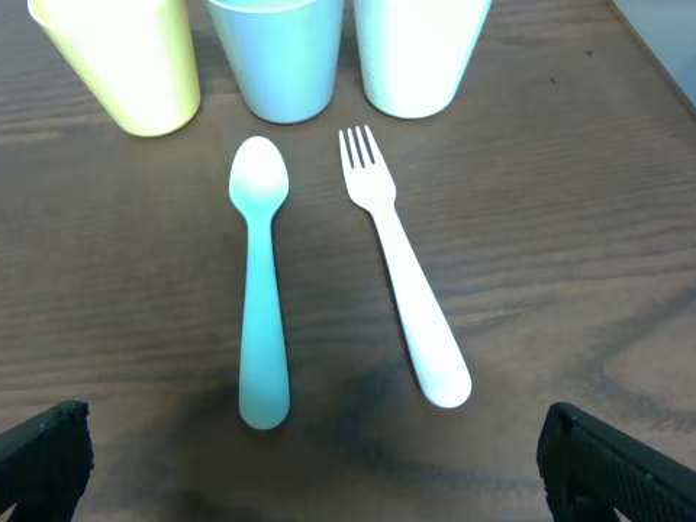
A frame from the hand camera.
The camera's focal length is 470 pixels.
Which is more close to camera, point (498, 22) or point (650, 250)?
point (650, 250)
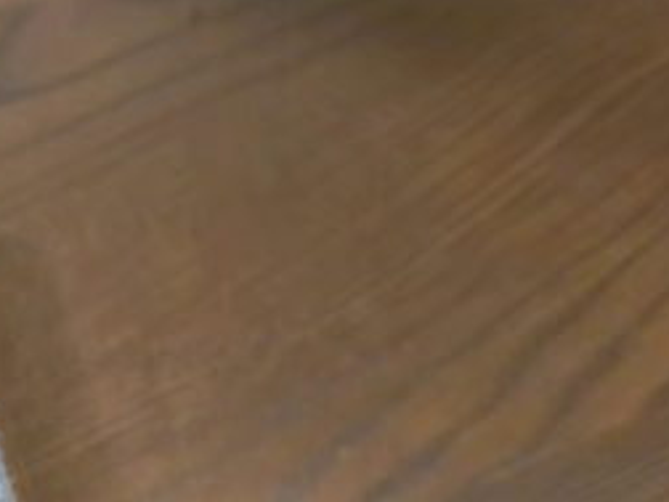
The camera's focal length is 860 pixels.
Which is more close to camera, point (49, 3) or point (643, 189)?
point (643, 189)
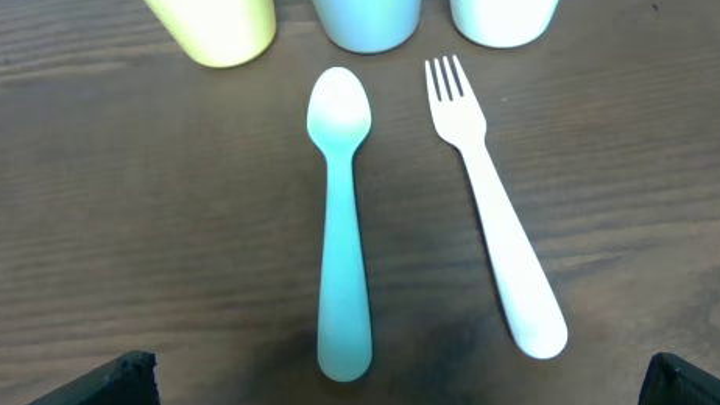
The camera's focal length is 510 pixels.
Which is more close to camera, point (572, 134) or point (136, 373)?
point (136, 373)
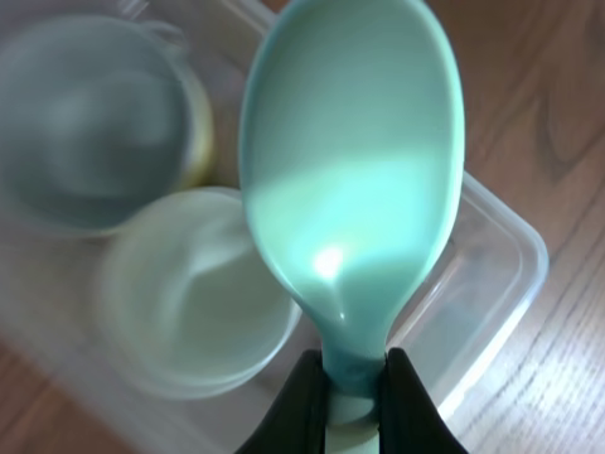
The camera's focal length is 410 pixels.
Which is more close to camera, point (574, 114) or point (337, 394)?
point (337, 394)
